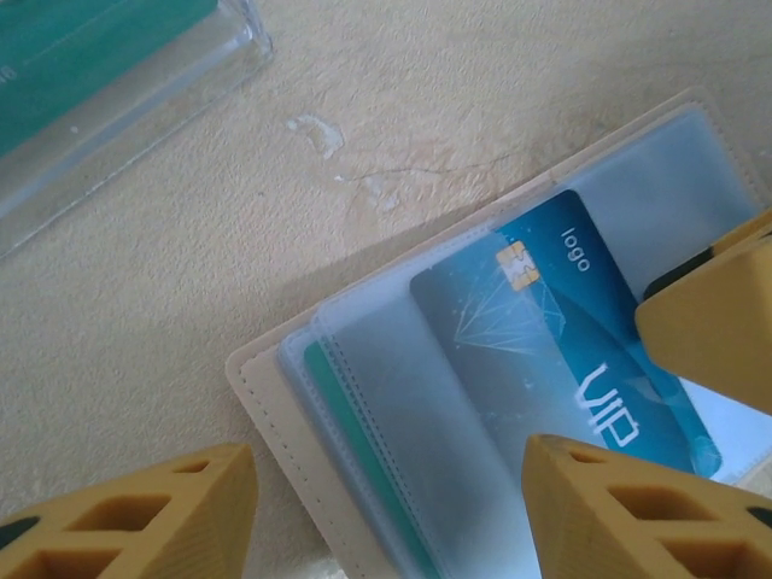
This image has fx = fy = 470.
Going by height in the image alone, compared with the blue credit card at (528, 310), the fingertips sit lower.
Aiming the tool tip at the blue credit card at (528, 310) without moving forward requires 3.6cm right and 1.5cm up.
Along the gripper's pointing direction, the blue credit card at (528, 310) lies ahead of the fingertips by 3.3cm.
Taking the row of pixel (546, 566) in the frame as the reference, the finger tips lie above it.
